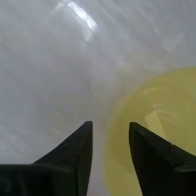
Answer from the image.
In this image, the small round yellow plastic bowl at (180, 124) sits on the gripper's right.
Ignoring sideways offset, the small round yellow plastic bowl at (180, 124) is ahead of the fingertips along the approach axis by 5 cm.
